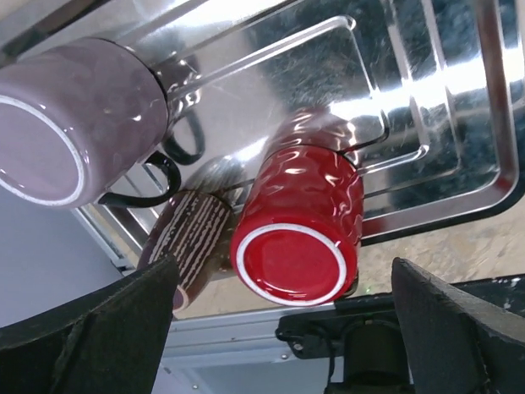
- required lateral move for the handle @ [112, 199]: left
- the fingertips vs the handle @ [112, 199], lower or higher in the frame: lower
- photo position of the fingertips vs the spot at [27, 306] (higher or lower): higher
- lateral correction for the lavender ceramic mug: left by 12 cm
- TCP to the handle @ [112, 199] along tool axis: 8 cm
